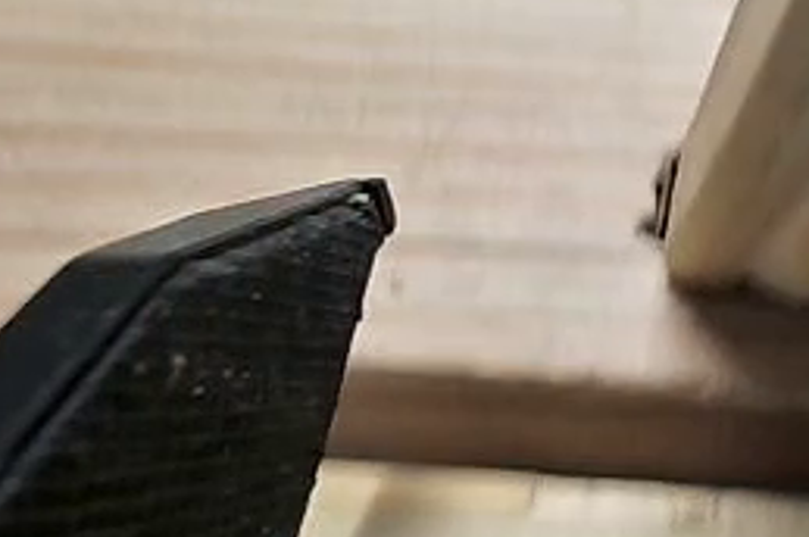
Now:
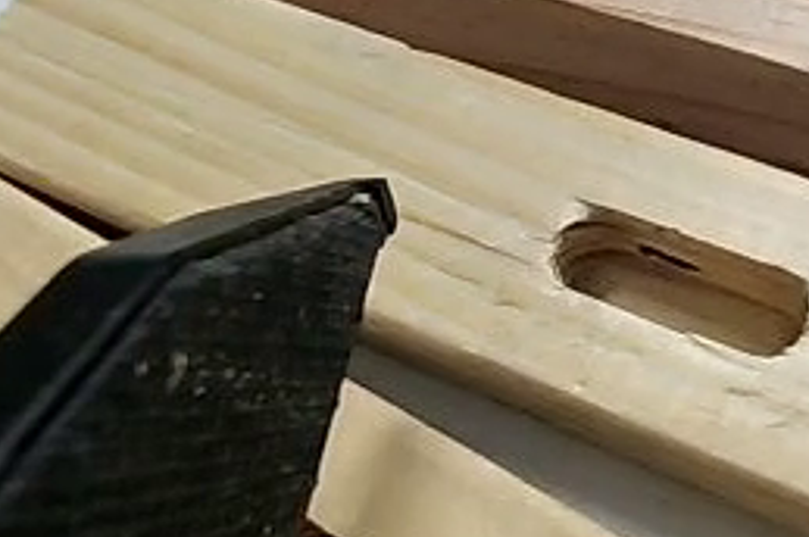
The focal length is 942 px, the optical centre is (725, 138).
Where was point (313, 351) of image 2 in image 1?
on the gripper
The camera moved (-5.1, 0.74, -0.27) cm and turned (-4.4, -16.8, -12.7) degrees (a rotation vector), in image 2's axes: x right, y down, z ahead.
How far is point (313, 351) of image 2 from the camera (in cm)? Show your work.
Match in image 1: it moves with the camera, so can't triangulate
Estimated depth ≈ 8.2 cm
